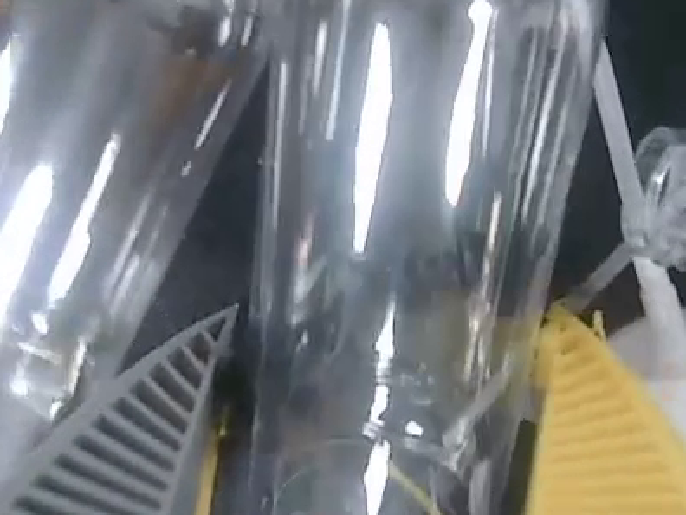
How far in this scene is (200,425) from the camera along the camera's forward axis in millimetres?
105

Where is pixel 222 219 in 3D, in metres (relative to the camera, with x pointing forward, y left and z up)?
(0.143, 0.022, 0.007)

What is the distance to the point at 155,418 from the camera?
0.344ft

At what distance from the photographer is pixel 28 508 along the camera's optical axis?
0.289 feet

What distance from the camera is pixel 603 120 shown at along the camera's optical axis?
130 millimetres

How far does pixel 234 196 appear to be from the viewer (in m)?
0.141

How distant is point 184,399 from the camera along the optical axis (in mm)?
107

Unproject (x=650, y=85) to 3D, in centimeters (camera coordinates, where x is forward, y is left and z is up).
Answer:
(12.9, -5.0, 2.8)

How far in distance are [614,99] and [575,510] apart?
68 mm

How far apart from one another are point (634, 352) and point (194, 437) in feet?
0.252

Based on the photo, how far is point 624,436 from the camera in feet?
0.331

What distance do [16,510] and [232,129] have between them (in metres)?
0.072

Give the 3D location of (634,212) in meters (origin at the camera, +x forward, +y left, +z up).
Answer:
(0.131, -0.048, 0.008)

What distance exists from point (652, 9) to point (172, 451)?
99mm

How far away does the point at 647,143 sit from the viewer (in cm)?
12.9

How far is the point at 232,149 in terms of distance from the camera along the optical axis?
0.457ft
